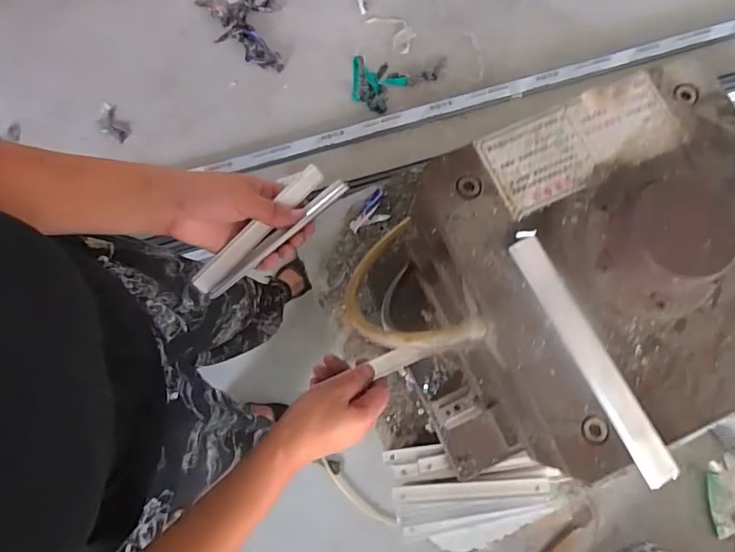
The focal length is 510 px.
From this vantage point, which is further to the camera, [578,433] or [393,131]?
[393,131]

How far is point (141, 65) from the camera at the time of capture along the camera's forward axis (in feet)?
5.563

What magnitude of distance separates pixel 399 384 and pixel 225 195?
282 mm

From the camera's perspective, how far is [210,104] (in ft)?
5.346

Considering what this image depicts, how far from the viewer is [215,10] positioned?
1.652 m

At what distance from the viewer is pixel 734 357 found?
0.315 meters

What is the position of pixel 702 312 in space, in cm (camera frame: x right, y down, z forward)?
(21.4, 2.3, 32.4)

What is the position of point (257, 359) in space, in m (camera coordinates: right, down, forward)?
(-0.296, 0.226, 1.369)

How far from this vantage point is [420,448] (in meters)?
0.554

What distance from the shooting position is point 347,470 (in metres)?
1.388

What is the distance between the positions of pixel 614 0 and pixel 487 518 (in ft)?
5.883

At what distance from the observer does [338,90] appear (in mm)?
1630

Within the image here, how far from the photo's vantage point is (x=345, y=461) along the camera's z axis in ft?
4.554

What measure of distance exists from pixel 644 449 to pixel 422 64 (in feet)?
5.100

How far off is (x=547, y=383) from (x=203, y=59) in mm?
1688

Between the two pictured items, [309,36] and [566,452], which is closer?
[566,452]

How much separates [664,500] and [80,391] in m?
1.533

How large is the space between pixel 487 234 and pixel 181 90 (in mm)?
1582

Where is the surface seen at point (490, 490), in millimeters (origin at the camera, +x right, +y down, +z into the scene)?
(131, 227, 538)

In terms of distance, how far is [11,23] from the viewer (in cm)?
176.4

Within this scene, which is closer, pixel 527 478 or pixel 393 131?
pixel 527 478

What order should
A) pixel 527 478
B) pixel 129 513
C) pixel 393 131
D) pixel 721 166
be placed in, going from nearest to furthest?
pixel 721 166 < pixel 129 513 < pixel 527 478 < pixel 393 131

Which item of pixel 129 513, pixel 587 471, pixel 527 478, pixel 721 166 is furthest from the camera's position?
pixel 527 478
